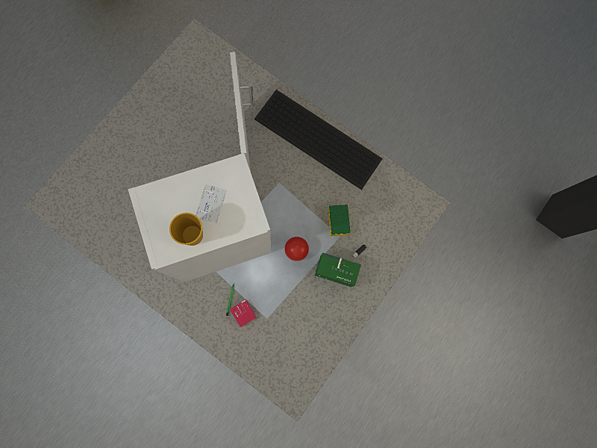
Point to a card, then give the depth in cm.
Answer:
(210, 203), 117.6 cm

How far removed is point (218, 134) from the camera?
1631 mm

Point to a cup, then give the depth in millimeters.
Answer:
(186, 229), 1158 millimeters

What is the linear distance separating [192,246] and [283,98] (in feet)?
2.353

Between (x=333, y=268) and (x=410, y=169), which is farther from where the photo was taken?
(x=410, y=169)

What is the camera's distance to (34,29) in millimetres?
2403

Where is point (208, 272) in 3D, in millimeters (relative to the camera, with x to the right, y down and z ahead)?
(-278, 149, 1496)

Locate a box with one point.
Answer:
(242, 313)

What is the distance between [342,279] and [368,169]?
0.391 meters

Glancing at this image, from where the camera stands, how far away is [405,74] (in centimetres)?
245.8

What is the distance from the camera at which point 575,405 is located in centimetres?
218.8

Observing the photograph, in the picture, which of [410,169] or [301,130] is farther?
[410,169]

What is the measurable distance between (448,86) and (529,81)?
0.424m

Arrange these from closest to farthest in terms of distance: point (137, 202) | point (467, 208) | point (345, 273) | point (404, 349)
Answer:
1. point (137, 202)
2. point (345, 273)
3. point (404, 349)
4. point (467, 208)

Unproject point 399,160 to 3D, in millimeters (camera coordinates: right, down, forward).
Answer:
(495, -312, 2369)

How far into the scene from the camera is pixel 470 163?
2384 mm

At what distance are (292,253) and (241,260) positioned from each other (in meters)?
0.162

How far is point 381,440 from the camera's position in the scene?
2.118 metres

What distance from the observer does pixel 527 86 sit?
2.479 metres

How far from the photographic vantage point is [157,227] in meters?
1.159
